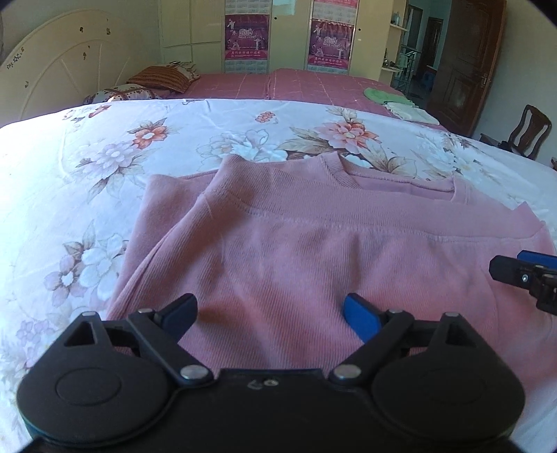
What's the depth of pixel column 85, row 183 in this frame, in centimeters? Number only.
24.6
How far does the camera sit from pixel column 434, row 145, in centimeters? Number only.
35.8
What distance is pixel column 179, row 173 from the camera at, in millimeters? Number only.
261
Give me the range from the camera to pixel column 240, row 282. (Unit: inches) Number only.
6.9
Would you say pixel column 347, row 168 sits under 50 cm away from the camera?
yes
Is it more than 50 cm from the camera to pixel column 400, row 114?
yes
